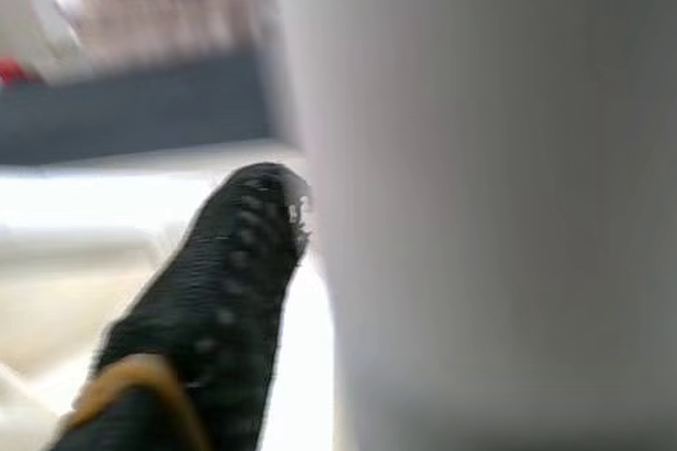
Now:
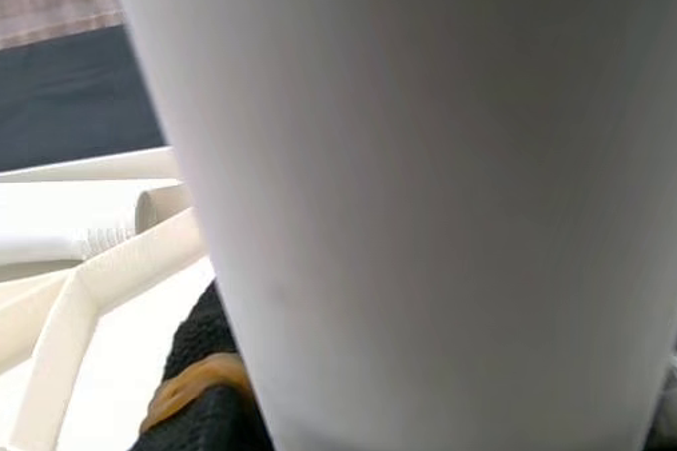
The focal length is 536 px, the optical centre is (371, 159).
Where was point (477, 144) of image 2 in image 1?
out of view
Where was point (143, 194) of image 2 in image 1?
hidden
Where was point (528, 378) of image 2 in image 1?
out of view
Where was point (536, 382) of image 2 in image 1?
out of view
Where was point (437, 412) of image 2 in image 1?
out of view
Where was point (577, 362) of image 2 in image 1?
out of view
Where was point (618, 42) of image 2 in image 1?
out of view
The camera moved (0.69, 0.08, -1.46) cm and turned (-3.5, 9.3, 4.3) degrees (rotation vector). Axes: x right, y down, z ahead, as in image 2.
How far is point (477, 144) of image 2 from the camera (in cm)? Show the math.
Match in image 1: out of view, so can't triangulate
Estimated depth ≈ 4.1 cm
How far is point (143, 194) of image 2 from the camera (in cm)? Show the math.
Match in image 1: hidden, so can't triangulate
Estimated depth ≈ 26.9 cm
